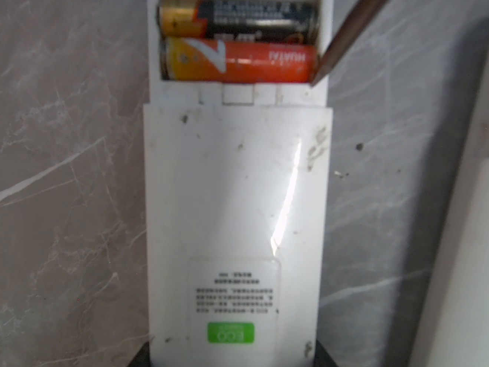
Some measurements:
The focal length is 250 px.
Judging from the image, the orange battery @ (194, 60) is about 1.7 inches long.
